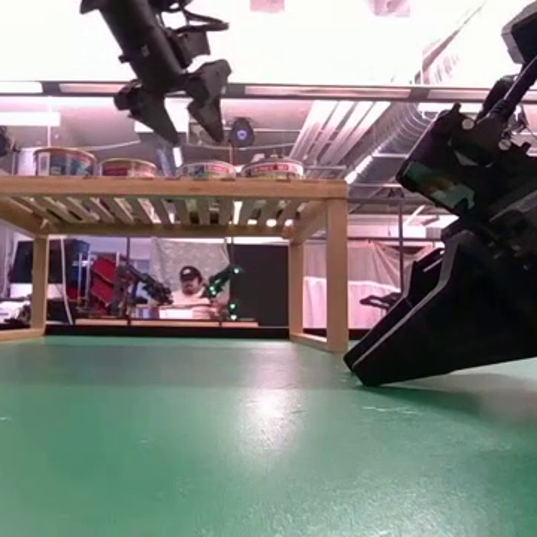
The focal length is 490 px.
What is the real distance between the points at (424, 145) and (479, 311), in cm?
8.7
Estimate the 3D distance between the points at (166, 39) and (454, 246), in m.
0.474
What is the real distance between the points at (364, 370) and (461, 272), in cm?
6.1
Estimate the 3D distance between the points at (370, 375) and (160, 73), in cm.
47.4
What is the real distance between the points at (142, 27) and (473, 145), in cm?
44.2
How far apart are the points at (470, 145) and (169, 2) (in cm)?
47.2
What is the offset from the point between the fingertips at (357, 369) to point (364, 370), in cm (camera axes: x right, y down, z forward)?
-0.6, -0.6, -3.3
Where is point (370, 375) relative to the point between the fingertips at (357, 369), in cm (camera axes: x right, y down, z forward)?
-0.4, -0.4, -3.4
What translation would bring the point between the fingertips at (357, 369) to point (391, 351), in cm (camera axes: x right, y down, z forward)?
0.4, -1.6, -3.8
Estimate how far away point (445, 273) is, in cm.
21.8
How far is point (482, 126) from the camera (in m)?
0.220
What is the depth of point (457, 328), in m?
0.211
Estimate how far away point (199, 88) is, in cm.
54.1
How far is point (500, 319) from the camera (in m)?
0.207
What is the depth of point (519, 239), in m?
0.226
